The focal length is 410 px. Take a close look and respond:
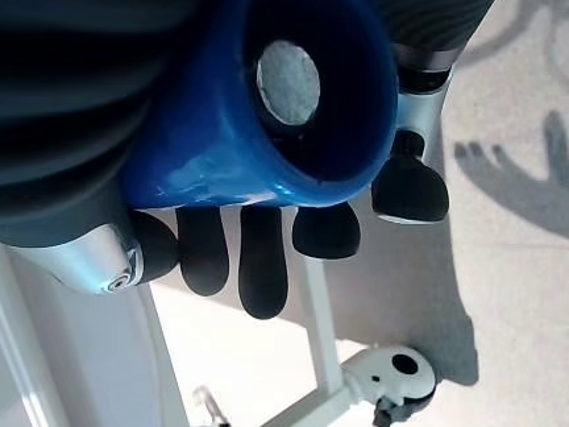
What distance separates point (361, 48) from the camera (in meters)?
0.066

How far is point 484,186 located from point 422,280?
0.484 feet

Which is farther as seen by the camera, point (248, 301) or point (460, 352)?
point (460, 352)

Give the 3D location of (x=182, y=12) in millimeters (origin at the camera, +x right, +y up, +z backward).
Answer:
(-13, 24, -54)

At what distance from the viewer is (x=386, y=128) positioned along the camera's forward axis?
6.7cm

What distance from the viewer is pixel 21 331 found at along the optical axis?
169 mm

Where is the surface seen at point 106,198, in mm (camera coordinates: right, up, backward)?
(-35, 3, -82)

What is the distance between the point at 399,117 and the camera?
12.4 centimetres

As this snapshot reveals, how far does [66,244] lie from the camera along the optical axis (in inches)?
3.28

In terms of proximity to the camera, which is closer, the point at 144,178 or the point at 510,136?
the point at 144,178

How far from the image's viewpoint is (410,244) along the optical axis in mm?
568

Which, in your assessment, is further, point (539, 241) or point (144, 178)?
point (539, 241)

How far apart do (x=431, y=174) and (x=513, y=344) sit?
1.589ft

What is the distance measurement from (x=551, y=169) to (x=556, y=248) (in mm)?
85

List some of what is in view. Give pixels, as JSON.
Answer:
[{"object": "blue handle", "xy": [270, 100]}, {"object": "bed caster", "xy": [394, 382]}]

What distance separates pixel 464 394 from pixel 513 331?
0.123 m

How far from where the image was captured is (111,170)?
7.1 cm

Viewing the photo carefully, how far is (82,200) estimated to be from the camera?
0.072 metres
